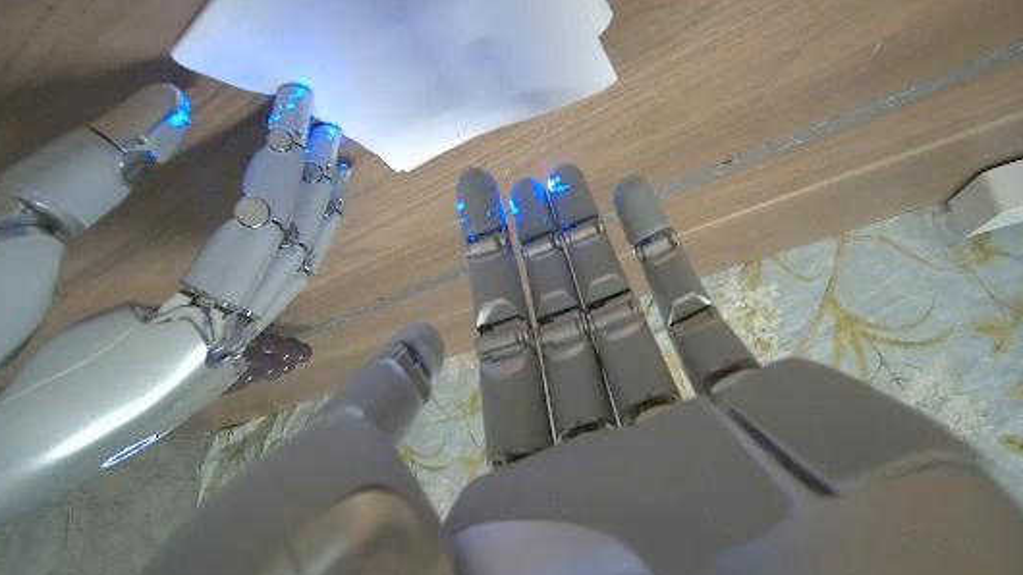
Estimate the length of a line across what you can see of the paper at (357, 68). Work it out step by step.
Actual span: about 17.7 cm
Endpoints: (190, 68), (612, 68)
Apparent span = 612 - 190 = 422 px
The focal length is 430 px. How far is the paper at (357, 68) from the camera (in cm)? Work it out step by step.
Depth = focal length * actual span / apparent span = 430 * 17.7 / 422 = 18.0 cm
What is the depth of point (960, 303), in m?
0.478
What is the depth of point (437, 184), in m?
0.275
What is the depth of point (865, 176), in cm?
38.4
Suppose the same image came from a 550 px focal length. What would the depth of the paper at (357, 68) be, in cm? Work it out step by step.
Depth = focal length * actual span / apparent span = 550 * 17.7 / 422 = 23.1 cm
